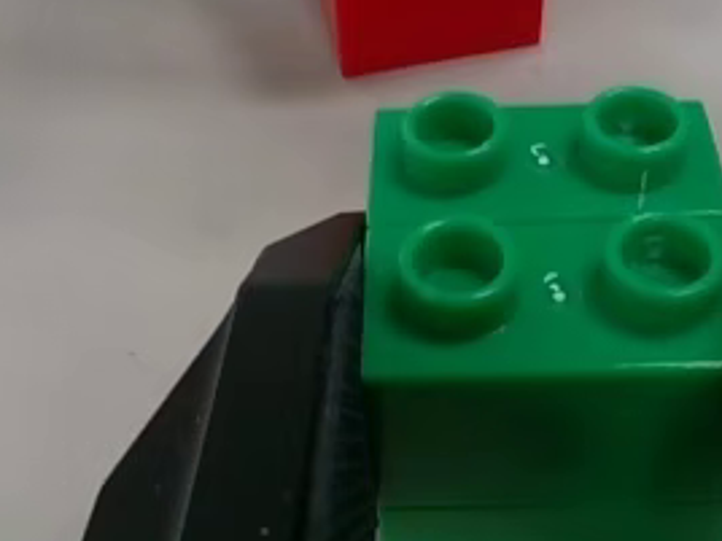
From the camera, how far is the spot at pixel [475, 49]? ~161mm
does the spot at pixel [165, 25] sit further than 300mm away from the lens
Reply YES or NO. NO
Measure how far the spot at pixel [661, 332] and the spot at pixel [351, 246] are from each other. ~26mm
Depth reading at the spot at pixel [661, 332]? ~80mm
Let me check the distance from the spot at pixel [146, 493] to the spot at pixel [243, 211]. ~80mm
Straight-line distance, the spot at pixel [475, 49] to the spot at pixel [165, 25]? ~51mm
